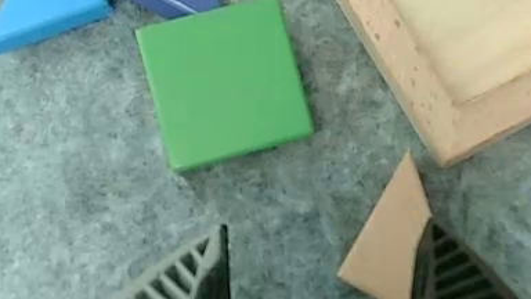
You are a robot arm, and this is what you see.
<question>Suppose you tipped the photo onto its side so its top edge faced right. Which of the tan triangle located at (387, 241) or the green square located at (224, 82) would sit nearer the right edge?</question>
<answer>The green square.</answer>
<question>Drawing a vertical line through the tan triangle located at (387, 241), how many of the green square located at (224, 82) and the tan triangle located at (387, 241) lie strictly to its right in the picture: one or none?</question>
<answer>None.</answer>
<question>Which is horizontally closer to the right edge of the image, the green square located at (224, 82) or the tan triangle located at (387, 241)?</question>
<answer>The tan triangle.</answer>
